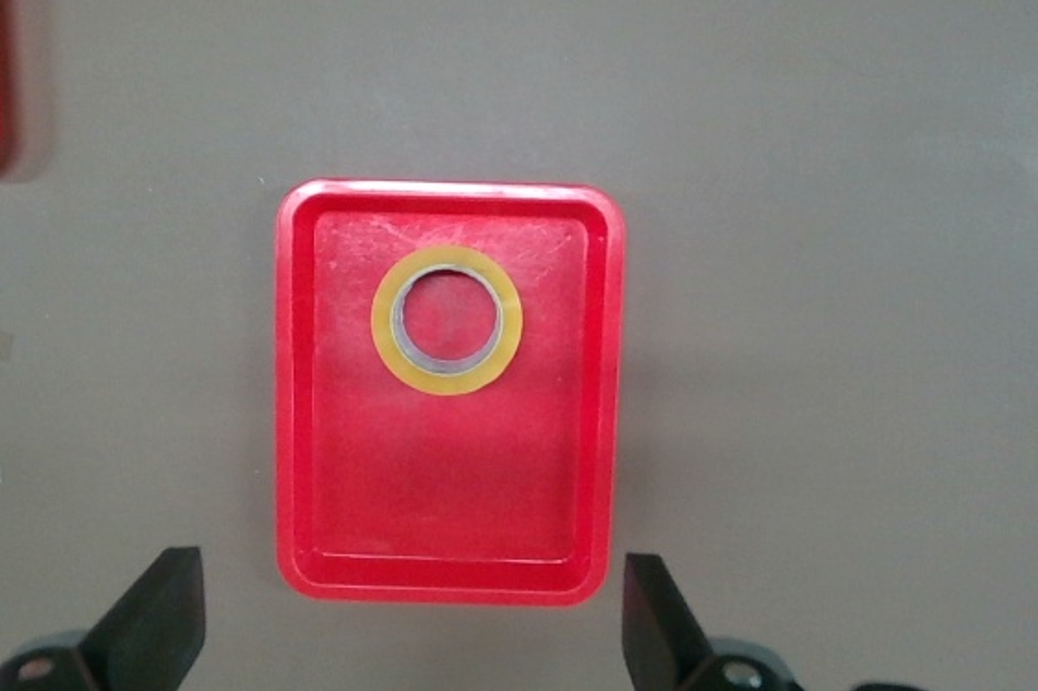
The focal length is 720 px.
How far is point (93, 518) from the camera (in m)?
0.60
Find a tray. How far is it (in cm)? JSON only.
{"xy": [333, 473], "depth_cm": 59.1}
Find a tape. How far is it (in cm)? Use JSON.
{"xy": [446, 322], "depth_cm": 57.8}
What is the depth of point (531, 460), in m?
0.59
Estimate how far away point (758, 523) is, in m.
0.59
